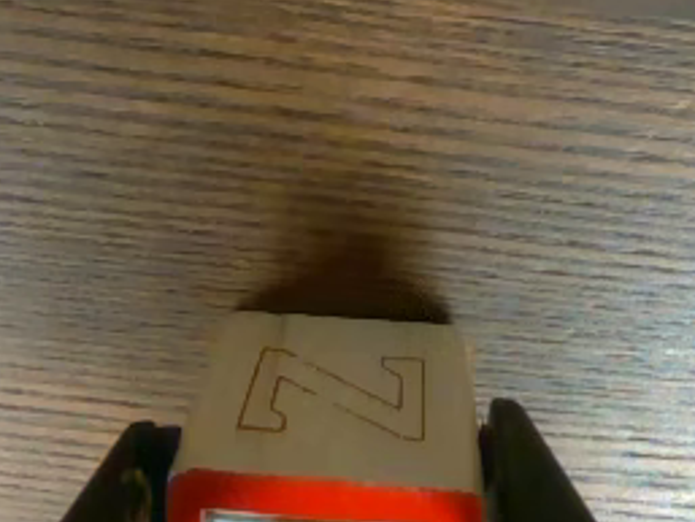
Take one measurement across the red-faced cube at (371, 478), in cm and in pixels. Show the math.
Actual span ≈ 2.7 cm
Opposite edges: (171, 478), (480, 478)
Span in the image = 480 - 171 = 309 px
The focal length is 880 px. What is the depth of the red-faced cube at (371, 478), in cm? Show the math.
Depth = focal length * actual span / span in the image = 880 * 2.7 / 309 = 7.7 cm
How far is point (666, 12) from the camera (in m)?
0.095
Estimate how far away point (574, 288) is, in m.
0.107
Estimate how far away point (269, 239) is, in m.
0.106
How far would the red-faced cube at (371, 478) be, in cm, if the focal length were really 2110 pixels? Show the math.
Depth = focal length * actual span / span in the image = 2110 * 2.7 / 309 = 18.4 cm
